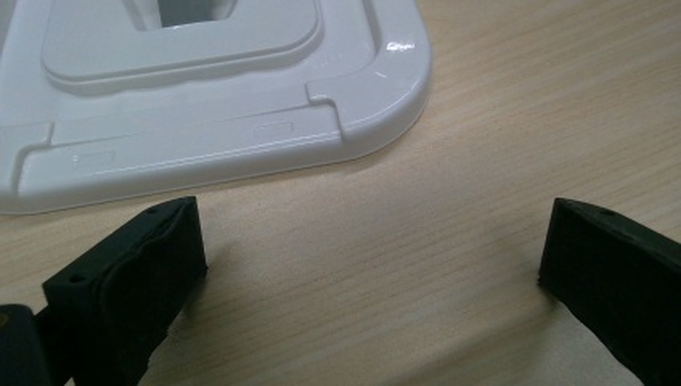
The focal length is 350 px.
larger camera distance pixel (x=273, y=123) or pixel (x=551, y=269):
Pixel (x=273, y=123).
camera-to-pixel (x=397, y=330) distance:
9 centimetres.
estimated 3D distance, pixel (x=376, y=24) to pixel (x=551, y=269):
10 centimetres.
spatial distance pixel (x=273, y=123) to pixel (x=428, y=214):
6 centimetres.
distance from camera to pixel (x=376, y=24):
13 centimetres.
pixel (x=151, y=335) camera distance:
7 centimetres.
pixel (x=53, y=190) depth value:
10 centimetres.
